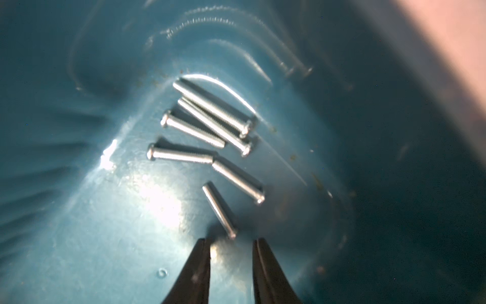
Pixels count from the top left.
Input: Robot, how far are your fingertips from the long thin silver screw at (243, 127), in centimetres?
Output: 6.3 cm
